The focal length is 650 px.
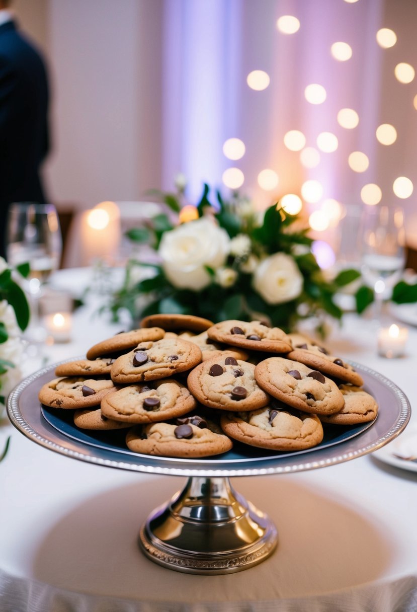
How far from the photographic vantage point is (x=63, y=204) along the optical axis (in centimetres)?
497

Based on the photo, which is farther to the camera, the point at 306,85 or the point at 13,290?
the point at 306,85

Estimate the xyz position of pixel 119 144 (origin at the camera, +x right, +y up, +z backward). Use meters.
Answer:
(-0.65, 1.18, -4.71)

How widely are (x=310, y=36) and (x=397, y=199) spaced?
3.79 ft

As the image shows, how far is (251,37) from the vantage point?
162 inches

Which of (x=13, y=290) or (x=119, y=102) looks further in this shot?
(x=119, y=102)

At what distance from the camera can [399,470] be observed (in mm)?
952

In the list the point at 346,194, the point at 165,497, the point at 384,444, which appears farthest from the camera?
the point at 346,194

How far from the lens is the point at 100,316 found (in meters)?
1.78

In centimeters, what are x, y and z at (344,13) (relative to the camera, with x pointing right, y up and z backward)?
(77, 165, -365)

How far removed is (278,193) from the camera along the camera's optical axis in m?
4.21

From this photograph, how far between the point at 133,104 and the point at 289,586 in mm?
4322

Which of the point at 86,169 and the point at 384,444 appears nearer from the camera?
the point at 384,444

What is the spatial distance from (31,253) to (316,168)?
9.26 ft

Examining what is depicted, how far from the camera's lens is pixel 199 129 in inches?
177

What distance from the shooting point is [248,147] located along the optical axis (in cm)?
430

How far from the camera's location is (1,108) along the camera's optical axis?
3.35 meters

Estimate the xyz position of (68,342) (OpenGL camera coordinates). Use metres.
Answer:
(-0.34, -0.09, -1.55)

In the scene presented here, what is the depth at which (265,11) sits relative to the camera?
13.1ft

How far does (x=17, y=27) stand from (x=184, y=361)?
10.3 ft

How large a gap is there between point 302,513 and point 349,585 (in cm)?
16

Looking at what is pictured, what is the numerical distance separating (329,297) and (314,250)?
0.39ft

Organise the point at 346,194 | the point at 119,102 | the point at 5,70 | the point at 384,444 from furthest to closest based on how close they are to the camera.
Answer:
1. the point at 119,102
2. the point at 346,194
3. the point at 5,70
4. the point at 384,444
